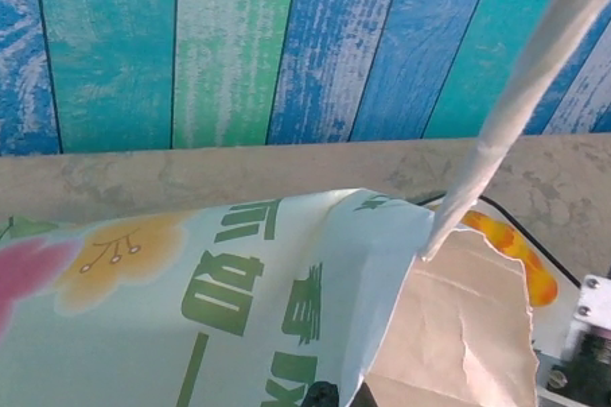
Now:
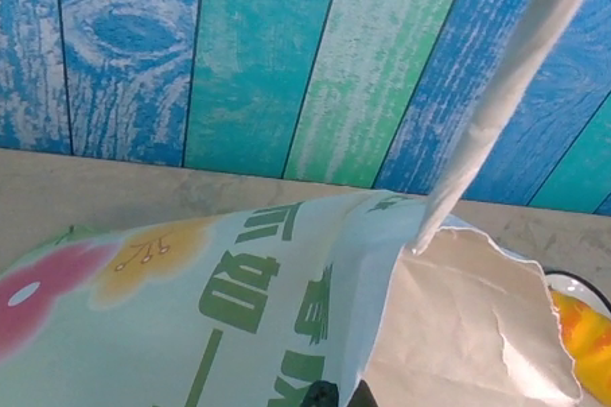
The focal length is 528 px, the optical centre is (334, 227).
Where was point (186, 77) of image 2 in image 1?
[41, 55]
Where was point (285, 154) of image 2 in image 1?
[169, 123]
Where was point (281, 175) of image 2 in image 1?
[170, 146]
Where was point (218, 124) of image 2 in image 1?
[89, 102]
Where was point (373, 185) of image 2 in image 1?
[266, 143]
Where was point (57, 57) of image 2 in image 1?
out of view
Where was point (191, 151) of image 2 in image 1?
[67, 136]
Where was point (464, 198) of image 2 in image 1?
[359, 141]
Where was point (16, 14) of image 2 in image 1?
out of view
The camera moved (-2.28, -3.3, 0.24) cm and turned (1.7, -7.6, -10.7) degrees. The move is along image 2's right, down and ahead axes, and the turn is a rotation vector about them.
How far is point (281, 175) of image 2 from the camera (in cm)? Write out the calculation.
In image 1: (170, 146)
Lens distortion: small
Corrected for the turn = (170, 146) rotated by (-1.7, 7.6, 10.7) degrees = (260, 142)
Parallax in y = 142 − 175 = -33 px
Pixels from centre = 142 − 227 = -85 px
Depth = (focal length × move down − pixels from centre × move ahead) ÷ parallax = (528 × (-3.3) − (-85) × 0.24) ÷ (-33) = (-1742.4 − (-20.4)) ÷ (-33) = -1722 ÷ (-33) = 52.2 cm
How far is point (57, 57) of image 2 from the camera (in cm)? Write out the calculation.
In image 1: out of view, so can't triangulate
Estimated depth ≈ 40.0 cm
